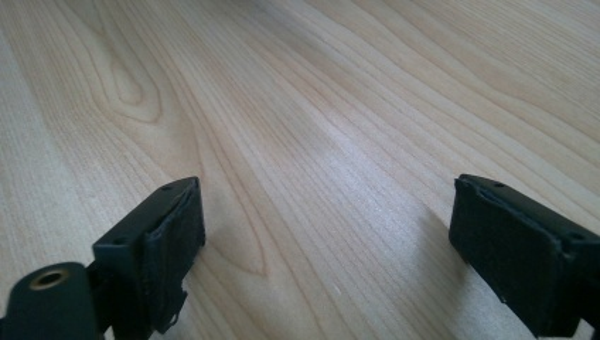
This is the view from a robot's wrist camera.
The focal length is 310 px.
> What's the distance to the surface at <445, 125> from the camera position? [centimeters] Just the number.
12.4
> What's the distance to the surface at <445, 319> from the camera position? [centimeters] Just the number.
9.0
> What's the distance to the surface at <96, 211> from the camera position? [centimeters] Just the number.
10.5
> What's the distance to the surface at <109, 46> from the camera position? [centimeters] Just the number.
14.5
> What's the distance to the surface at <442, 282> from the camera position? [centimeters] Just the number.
9.5
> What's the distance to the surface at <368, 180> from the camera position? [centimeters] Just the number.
11.2
